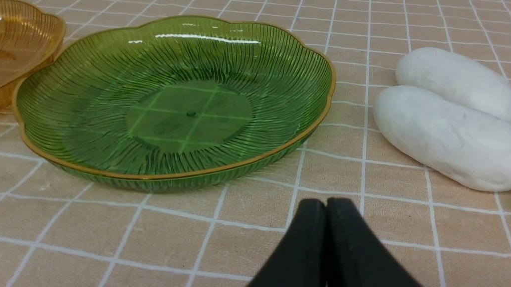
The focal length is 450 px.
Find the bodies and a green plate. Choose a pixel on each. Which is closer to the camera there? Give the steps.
Bodies: pixel (451, 137), depth ≈ 33.1 cm
Green plate: pixel (81, 168), depth ≈ 28.6 cm
Comparison: 28.6 < 33.1
Closer: green plate
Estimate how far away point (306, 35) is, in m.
0.557
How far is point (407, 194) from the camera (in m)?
0.334
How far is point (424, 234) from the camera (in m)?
0.303
